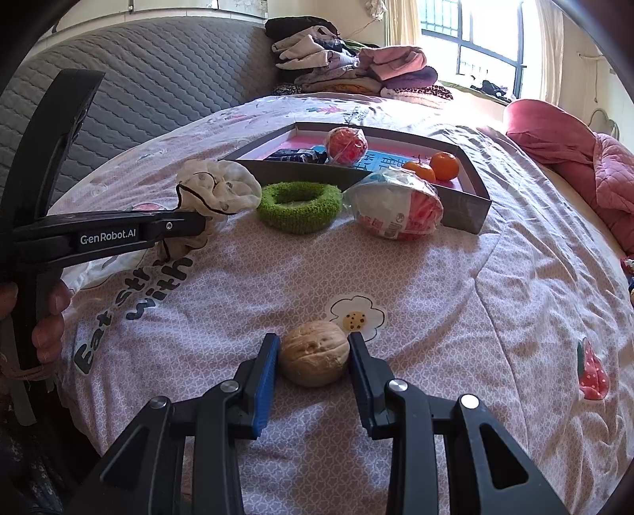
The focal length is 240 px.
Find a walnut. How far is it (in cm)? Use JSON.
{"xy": [315, 359], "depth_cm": 9.7}
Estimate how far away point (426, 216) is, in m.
0.145
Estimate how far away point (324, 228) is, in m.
0.178
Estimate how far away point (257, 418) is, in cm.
6.7
